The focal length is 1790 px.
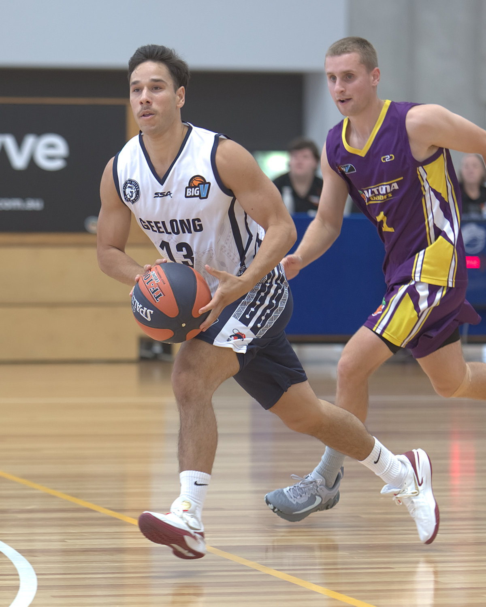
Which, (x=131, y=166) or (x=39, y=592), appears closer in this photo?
(x=39, y=592)

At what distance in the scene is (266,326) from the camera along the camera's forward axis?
5.77 m

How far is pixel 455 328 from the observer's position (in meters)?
6.55

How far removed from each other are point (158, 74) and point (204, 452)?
1.23 metres

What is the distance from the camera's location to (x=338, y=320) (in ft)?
50.2

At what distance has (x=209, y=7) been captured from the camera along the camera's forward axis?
20328 millimetres

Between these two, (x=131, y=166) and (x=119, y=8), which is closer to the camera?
(x=131, y=166)

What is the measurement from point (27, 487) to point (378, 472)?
76.9 inches

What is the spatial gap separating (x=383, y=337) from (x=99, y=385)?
772cm

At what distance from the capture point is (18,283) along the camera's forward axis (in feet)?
55.3

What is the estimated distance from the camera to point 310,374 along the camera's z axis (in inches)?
604

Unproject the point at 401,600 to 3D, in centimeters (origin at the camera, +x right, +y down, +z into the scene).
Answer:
(43, 80, 481)

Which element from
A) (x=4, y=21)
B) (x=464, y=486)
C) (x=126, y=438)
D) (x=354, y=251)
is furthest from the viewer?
(x=4, y=21)

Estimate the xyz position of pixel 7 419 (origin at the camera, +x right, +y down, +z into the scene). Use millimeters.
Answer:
(-1453, 712, 11016)

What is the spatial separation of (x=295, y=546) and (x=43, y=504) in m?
1.42

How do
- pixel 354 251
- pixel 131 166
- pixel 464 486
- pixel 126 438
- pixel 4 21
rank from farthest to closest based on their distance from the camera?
pixel 4 21
pixel 354 251
pixel 126 438
pixel 464 486
pixel 131 166

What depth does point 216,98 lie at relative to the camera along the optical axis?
2197 centimetres

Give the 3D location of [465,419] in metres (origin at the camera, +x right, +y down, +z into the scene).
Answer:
(1.37, 0.72, 11.00)

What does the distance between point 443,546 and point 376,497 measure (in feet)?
4.59

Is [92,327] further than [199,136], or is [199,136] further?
[92,327]

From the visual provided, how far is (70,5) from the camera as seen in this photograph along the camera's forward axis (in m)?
19.9

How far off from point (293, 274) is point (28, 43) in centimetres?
1384

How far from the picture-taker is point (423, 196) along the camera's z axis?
6.46 metres
